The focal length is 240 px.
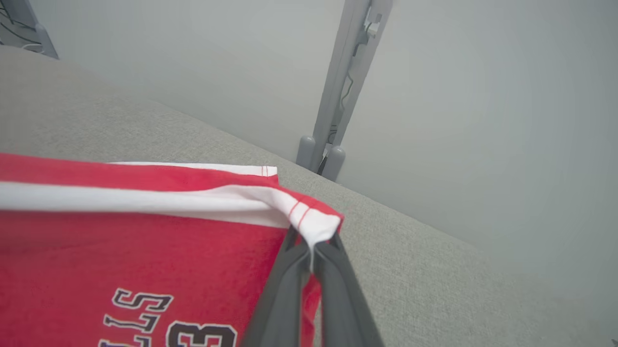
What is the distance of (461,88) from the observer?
0.366 meters

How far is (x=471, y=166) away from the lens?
44.3 cm

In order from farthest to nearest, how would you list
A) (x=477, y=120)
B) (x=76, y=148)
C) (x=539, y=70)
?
(x=477, y=120)
(x=539, y=70)
(x=76, y=148)

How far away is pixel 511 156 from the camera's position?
403mm

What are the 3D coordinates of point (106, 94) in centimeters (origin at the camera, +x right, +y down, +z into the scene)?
(-27.5, -13.4, 31.5)

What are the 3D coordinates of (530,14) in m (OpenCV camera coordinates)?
(0.287, -0.231, 0.288)

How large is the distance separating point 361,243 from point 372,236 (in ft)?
0.053

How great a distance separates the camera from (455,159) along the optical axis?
444 millimetres

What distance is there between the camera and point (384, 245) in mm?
233

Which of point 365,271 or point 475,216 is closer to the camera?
point 365,271

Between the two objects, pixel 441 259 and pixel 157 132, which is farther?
pixel 157 132

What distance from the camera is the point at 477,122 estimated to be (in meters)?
0.393

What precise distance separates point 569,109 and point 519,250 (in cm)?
30.3

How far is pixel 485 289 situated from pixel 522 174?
30.8cm

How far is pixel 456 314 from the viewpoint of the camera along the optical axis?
197 mm

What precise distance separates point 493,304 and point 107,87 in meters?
0.535

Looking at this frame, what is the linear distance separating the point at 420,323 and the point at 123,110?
1.311ft

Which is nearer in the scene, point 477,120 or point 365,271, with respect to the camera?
point 365,271

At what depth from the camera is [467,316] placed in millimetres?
198

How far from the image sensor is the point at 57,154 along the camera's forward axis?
22.0cm

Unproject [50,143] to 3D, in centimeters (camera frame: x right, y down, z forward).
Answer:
(-26.2, -5.0, 23.0)

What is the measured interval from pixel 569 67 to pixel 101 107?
24.56 inches

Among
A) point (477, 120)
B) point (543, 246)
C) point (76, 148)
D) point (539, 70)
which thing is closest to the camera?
point (76, 148)
